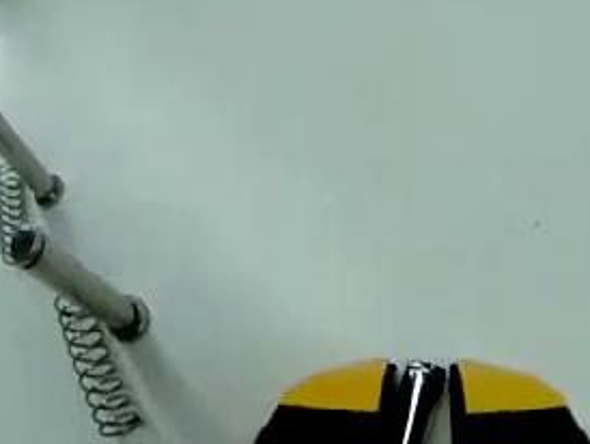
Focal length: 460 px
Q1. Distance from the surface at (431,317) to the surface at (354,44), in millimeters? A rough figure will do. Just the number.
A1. 133

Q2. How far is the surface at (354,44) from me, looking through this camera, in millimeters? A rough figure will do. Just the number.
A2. 201

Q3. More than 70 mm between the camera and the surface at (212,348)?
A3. yes

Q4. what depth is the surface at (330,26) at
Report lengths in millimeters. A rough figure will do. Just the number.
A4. 211

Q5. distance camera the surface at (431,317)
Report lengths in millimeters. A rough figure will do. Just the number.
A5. 133

